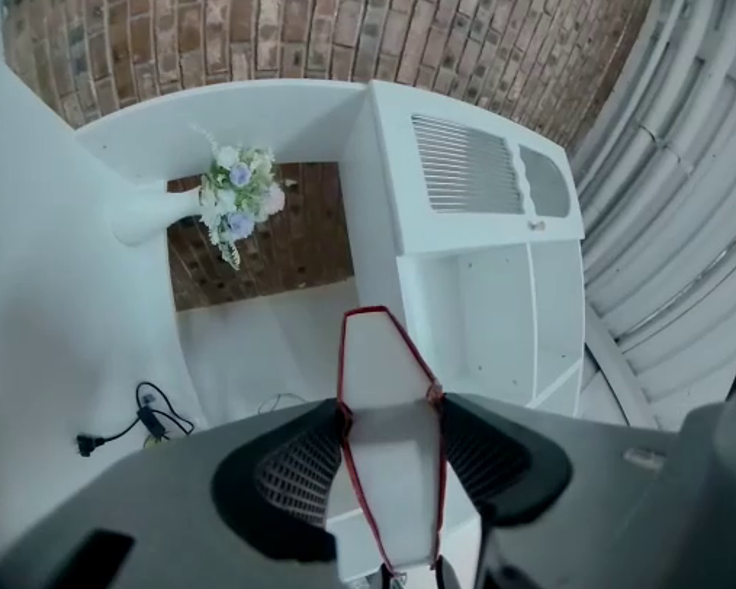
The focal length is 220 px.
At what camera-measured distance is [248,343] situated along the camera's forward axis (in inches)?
33.90

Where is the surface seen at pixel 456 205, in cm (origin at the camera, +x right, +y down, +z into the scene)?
(14.4, -14.7, 32.6)

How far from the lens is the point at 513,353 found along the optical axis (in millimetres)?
476

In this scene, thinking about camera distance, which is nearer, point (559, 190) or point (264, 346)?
point (559, 190)

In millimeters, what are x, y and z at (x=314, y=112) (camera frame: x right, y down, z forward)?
(-100, -322, 319)

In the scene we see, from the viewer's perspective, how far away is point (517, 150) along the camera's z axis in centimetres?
37.4

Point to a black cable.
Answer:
(131, 428)

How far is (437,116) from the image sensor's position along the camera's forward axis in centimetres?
30.9

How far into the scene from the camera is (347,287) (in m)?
1.11

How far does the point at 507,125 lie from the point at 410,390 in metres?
0.59

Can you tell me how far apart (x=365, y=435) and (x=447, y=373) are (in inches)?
24.39

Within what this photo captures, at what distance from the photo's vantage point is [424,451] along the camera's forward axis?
0.09m

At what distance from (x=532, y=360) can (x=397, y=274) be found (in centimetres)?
40.7

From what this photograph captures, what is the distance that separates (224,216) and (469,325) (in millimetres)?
674

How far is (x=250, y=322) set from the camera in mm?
914

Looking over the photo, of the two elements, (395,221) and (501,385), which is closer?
(395,221)

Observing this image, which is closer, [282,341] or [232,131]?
[232,131]

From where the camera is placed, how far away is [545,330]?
0.63 m
